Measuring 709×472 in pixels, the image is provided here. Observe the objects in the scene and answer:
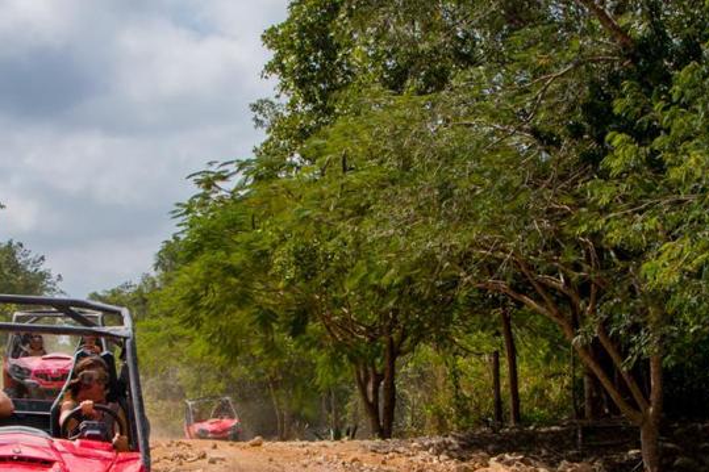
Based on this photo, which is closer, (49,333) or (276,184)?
(49,333)

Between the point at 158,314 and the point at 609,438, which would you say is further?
the point at 158,314

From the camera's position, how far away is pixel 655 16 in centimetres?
1411

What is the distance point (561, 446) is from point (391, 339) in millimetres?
4928

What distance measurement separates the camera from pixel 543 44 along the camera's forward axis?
14.7m

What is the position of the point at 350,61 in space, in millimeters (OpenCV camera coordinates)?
(-83, -3443, 24274)

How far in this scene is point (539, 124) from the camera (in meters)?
14.5

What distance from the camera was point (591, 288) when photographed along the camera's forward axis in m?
17.0

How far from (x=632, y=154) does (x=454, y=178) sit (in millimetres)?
2316

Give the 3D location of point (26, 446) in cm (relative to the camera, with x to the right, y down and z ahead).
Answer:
(-174, 112, 635)

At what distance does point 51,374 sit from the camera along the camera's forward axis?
1127 centimetres

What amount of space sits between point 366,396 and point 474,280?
10.0m

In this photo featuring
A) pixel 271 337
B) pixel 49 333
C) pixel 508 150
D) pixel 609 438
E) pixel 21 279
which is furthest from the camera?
pixel 21 279

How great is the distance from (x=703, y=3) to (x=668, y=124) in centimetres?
181

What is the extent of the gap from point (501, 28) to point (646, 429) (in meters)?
6.00

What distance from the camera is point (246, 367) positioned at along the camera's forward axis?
104 feet

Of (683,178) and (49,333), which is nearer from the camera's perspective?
(49,333)

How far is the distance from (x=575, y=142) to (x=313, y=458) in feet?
18.5

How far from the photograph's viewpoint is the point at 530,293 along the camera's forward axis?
19977 mm

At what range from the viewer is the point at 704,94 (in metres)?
11.5

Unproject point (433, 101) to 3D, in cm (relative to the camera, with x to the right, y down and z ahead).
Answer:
(94, -160, 1473)

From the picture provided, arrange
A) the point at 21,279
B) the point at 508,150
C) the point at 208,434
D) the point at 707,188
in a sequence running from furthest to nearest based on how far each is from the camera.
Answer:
the point at 21,279 → the point at 208,434 → the point at 508,150 → the point at 707,188

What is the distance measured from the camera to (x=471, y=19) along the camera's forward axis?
50.9 ft
